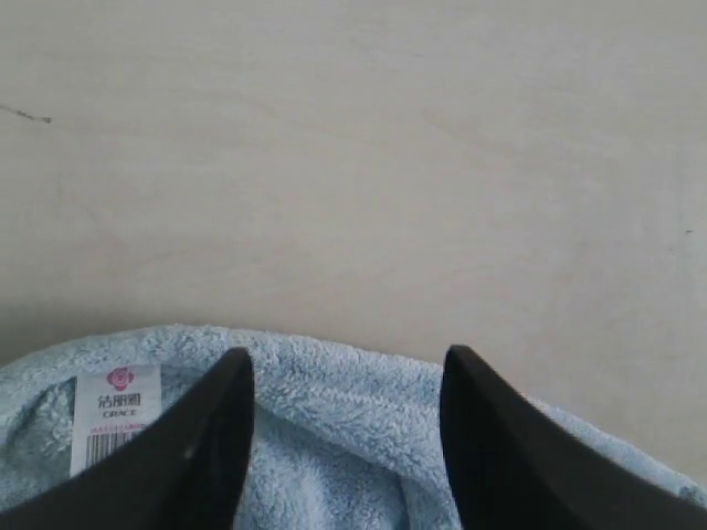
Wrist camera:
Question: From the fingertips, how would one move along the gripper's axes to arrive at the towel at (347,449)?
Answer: left 0.0 cm; down 8.2 cm; forward 7.5 cm

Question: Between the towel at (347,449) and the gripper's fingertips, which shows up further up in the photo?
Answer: the gripper's fingertips

